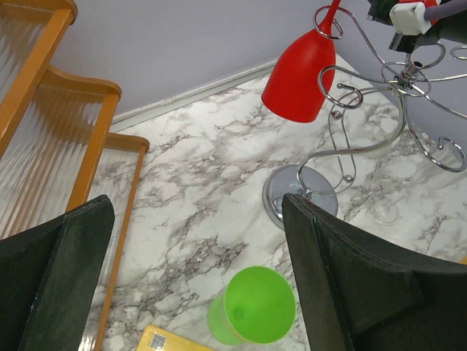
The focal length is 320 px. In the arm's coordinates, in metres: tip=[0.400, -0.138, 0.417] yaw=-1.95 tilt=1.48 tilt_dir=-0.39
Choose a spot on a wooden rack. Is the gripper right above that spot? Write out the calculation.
Wooden rack: pixel (81, 84)
Spot straight below the gripper: (171, 323)
Gap right in the picture ≈ -0.164 m
Gap up in the picture ≈ 0.302 m
Picture right, in the arm's axes = (cos(yaw), sin(yaw)) = (cos(-1.95), sin(-1.95)) = (-0.370, -0.929)
Picture up, in the arm's axes = (-sin(yaw), cos(yaw)) = (0.929, -0.370)
Move = gap right * picture right + gap up * picture up = -0.164 * (-0.370, -0.929) + 0.302 * (0.929, -0.370) = (0.341, 0.041) m
Goal = tip + move = (0.400, -0.138) + (0.341, 0.041) = (0.741, -0.097) m
Length of the move = sqrt(0.341^2 + 0.041^2) = 0.343 m
Lined up (within 0.02 m)? 0.343 >= 0.02, so no
